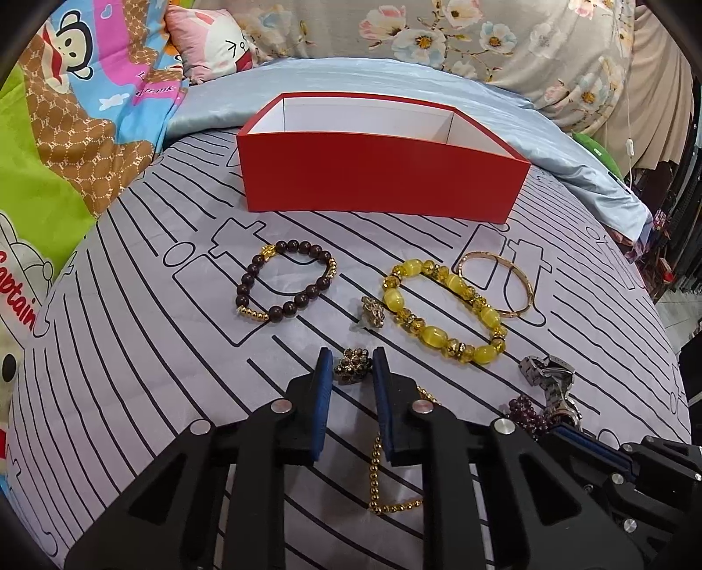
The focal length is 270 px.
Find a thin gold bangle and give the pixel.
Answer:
(498, 281)

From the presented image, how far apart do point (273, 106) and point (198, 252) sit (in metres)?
0.184

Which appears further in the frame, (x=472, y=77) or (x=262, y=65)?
(x=472, y=77)

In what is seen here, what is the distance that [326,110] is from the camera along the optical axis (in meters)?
0.289

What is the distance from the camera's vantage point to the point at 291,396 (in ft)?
0.288

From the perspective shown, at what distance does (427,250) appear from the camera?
7.28 inches

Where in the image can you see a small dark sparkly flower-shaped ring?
(352, 369)

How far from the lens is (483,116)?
426mm

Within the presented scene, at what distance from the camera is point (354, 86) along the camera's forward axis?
0.453 metres

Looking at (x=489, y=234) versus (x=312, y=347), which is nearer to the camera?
(x=312, y=347)

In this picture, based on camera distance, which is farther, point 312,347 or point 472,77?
point 472,77

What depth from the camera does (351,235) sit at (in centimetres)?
18.9

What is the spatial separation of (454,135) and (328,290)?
0.945 feet

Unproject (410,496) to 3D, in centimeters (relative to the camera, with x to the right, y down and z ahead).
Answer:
(2.6, 9.2, 8.9)

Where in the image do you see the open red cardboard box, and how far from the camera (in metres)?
(377, 176), 0.182 metres

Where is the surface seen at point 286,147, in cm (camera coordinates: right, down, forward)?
(-4.3, -9.2, 16.0)

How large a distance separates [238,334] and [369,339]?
0.230 ft

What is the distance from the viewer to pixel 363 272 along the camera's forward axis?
168 mm

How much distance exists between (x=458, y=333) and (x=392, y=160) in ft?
0.398

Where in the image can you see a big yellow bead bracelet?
[443, 311]

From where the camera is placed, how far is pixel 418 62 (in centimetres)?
81.8
